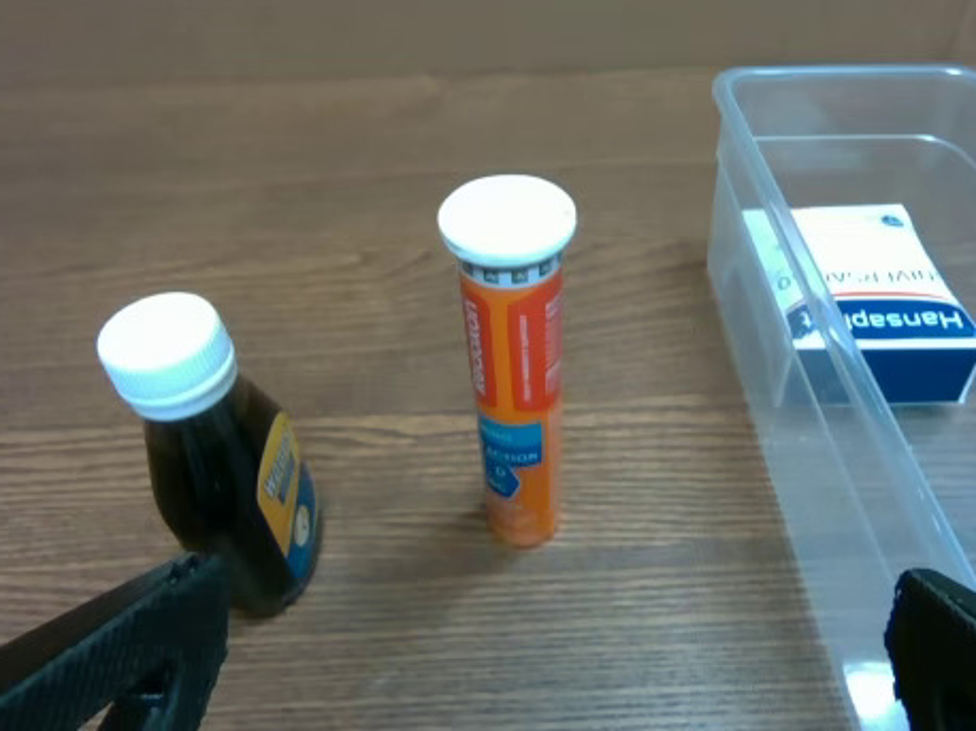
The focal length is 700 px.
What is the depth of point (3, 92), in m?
0.543
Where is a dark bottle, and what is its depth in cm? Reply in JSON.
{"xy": [235, 493], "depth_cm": 19.6}
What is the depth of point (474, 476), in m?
0.278
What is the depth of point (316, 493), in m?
0.272
